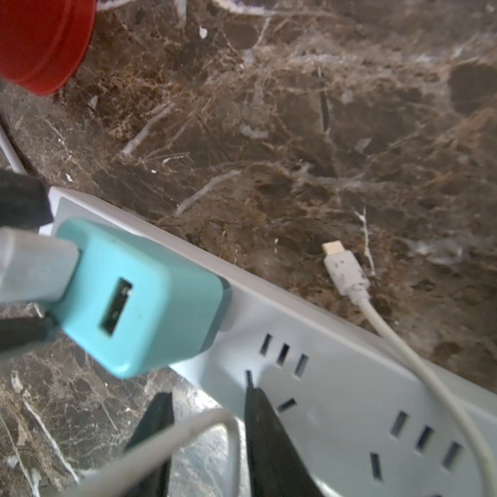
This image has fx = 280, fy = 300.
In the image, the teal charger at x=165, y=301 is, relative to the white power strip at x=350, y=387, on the left.
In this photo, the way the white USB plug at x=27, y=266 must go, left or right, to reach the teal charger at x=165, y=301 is right.
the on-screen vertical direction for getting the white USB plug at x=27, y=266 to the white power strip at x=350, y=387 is down
